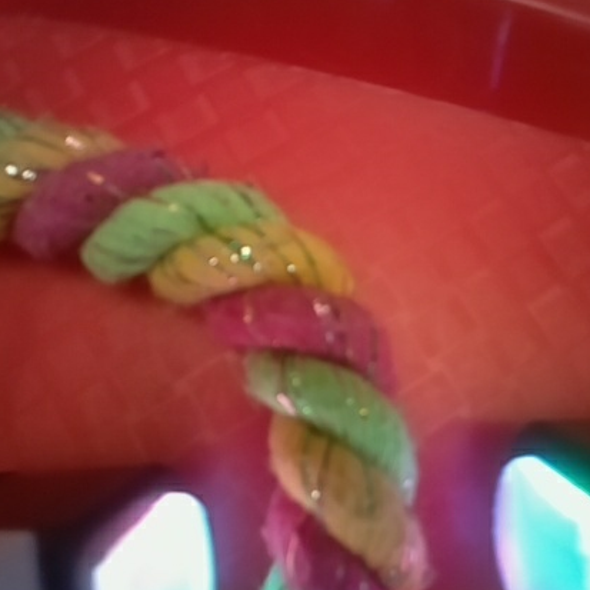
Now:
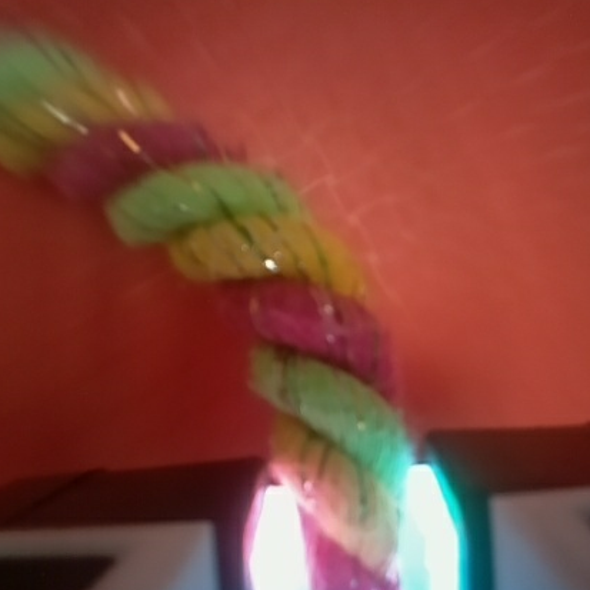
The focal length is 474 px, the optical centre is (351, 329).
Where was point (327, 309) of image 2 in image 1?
moved
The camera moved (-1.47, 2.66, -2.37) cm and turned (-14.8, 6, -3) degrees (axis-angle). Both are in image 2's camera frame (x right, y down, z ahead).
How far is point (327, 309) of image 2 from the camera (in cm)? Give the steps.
Same point in image 1: it moved, so can't triangulate
Estimated depth ~ 7.9 cm
